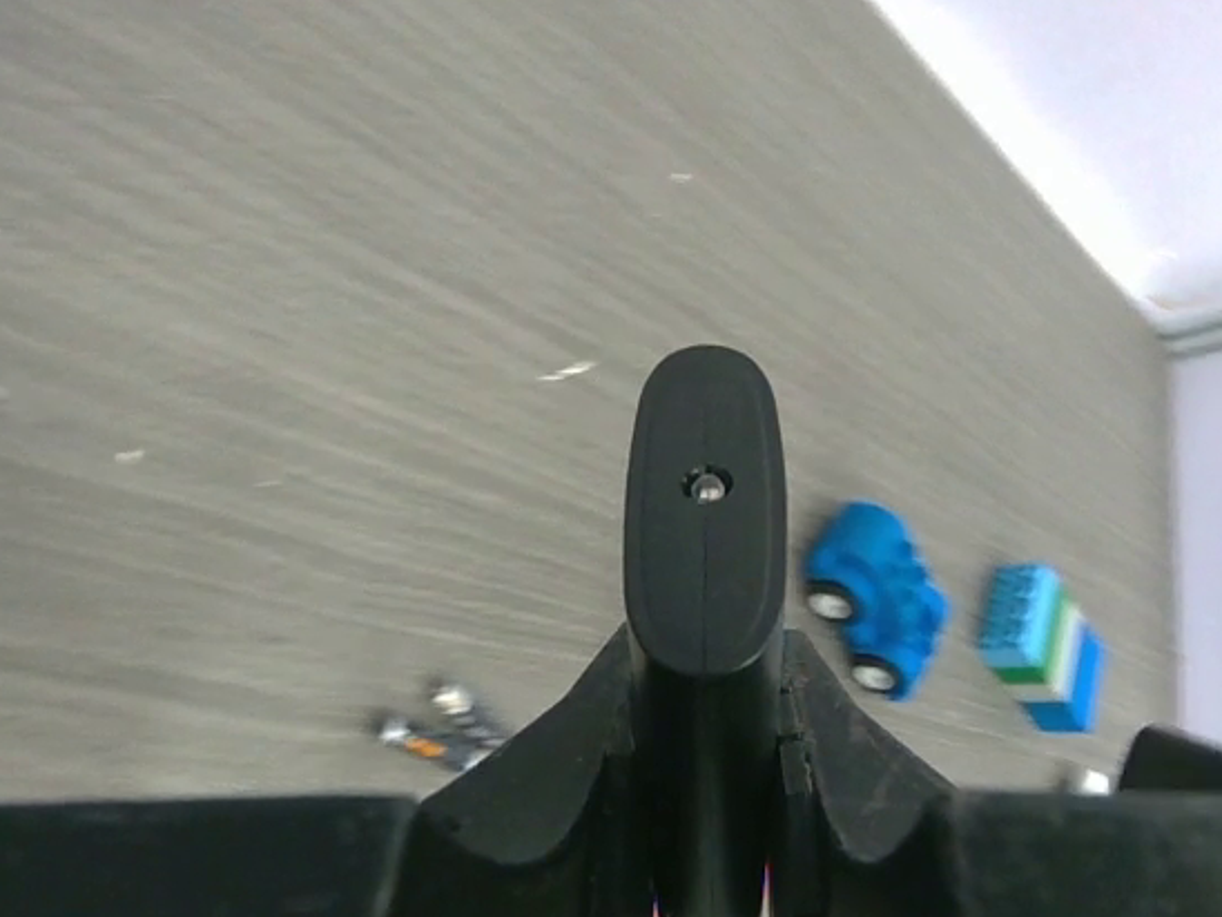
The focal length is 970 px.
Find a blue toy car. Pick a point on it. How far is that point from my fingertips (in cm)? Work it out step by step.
Where the fingertips would meet: pixel (703, 645), depth ≈ 14.9 cm
Blue toy car: pixel (873, 592), depth ≈ 45.5 cm
Ahead = object depth - fingertip depth = 45.5 - 14.9 = 30.6 cm
Right of the fingertips ≈ 7.3 cm
Down from the fingertips ≈ 1.3 cm
Total distance = √(ahead² + right² + down²) = √(30.6² + 7.3² + 1.3²) = 31.5 cm
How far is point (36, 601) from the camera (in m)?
0.240
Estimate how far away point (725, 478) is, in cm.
9.0
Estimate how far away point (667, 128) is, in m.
0.439
